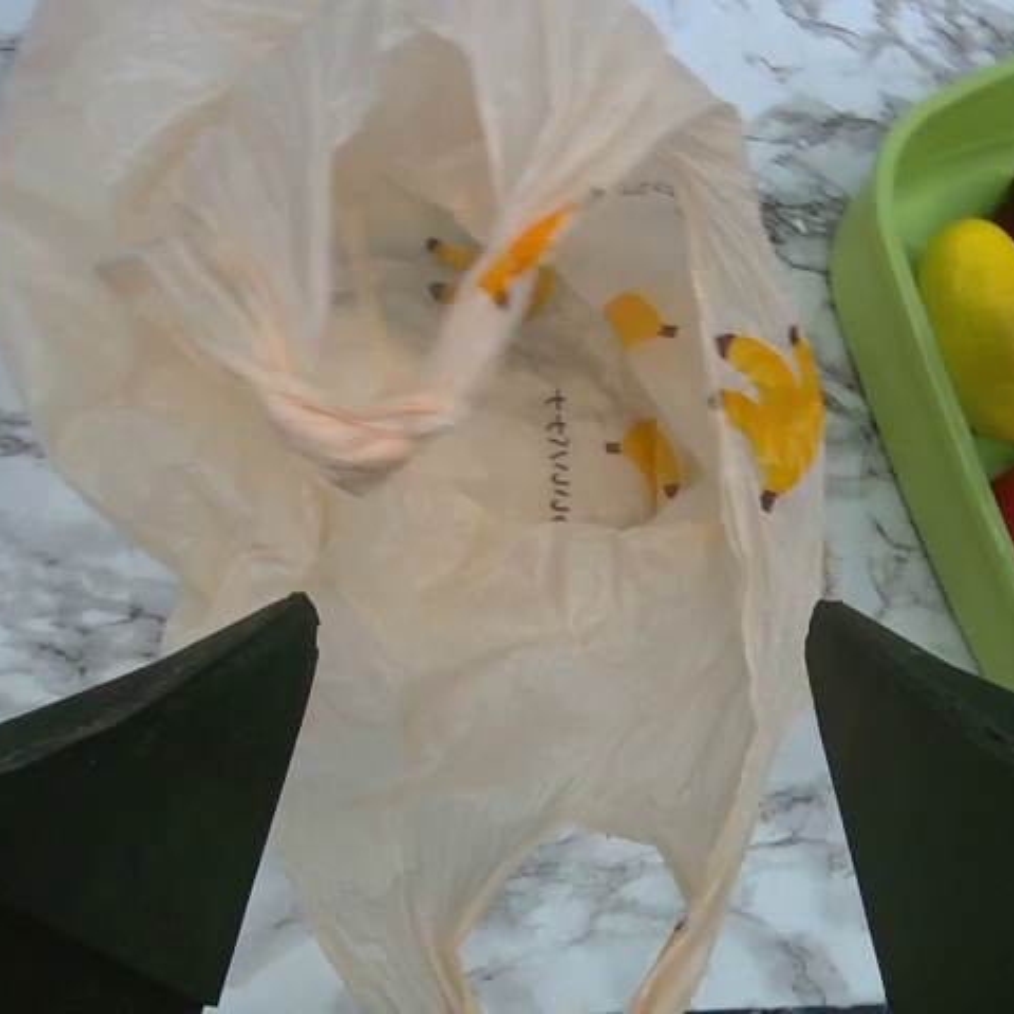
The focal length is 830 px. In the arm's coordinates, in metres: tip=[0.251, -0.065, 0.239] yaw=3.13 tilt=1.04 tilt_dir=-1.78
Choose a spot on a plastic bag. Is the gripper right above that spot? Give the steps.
Plastic bag: pixel (393, 311)
Spot straight below the gripper: (415, 623)
Error right in the picture ~ -0.014 m
Error up in the picture ~ 0.139 m
Picture right, in the arm's axes = (cos(yaw), sin(yaw)) = (cos(3.13), sin(3.13)) = (-1.000, 0.012)
Picture up, in the arm's axes = (-sin(yaw), cos(yaw)) = (-0.012, -1.000)
Move = error right * picture right + error up * picture up = -0.014 * (-1.000, 0.012) + 0.139 * (-0.012, -1.000) = (0.012, -0.139) m
Target = tip + move = (0.251, -0.065) + (0.012, -0.139) = (0.263, -0.204) m
Length of the move = sqrt(0.012**2 + (-0.139)**2) = 0.140 m
Lined up (within 0.02 m)? 0.140 >= 0.02, so no
